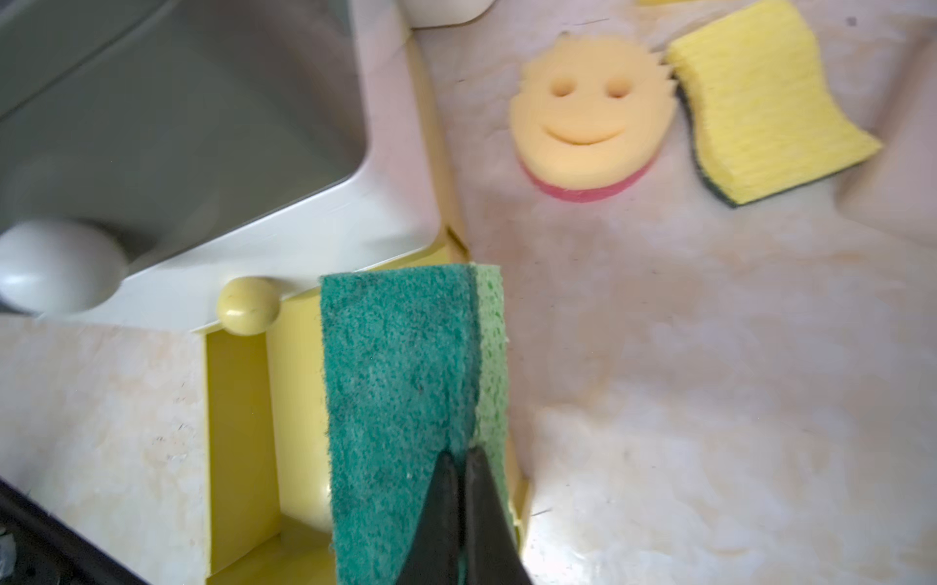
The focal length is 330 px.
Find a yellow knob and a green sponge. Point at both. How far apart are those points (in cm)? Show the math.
Yellow knob: at (249, 299), depth ≈ 16.4 cm
Green sponge: at (415, 340), depth ≈ 10.1 cm
Offset across the image ≈ 9.1 cm
Depth offset = 16.4 - 10.1 = 6.3 cm
Straight-line distance = √(offset across the image² + depth offset²) = √(9.1² + 6.3²) = 11.1 cm
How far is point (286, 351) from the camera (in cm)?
28.3
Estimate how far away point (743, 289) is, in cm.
19.7
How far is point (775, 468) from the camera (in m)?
0.18
